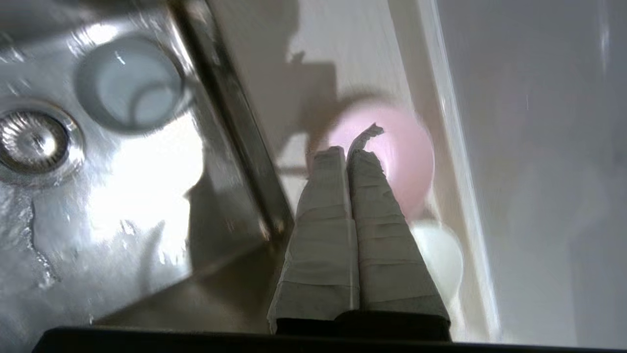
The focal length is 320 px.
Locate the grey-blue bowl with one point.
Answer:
[130,83]

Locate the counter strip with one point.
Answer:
[372,59]

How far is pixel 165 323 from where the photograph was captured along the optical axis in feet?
1.496

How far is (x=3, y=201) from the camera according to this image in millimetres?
402

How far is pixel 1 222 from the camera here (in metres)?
0.405

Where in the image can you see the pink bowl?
(402, 151)

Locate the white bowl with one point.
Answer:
[438,255]

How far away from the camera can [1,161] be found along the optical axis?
394 mm
